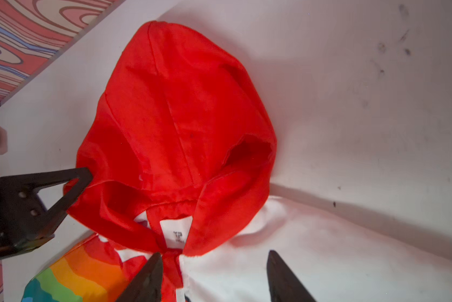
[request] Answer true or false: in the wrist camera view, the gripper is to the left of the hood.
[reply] false
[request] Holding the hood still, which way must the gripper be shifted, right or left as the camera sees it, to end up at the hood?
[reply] left
